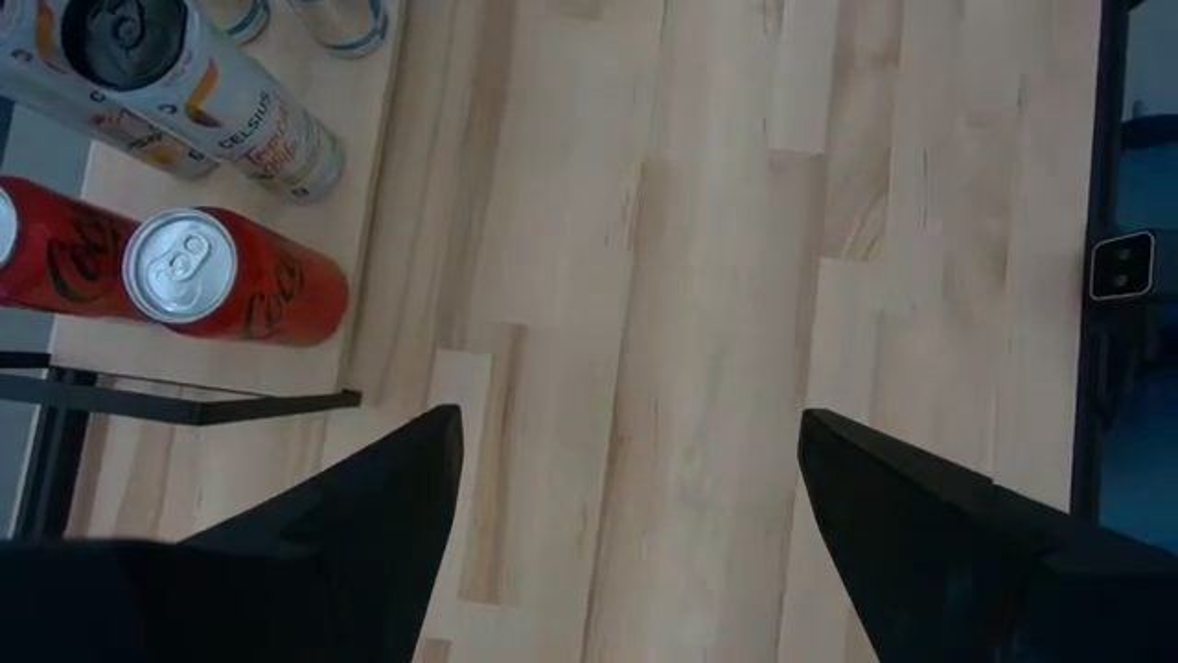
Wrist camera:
Q: Does the red cola can at (223, 279) stretch wider than 7.5 cm?
A: No.
Q: Okay, and how long is the red cola can at (223, 279)?
A: About 12.1 cm.
Q: what depth is the pale can at (43, 83) at
A: About 28.1 cm.
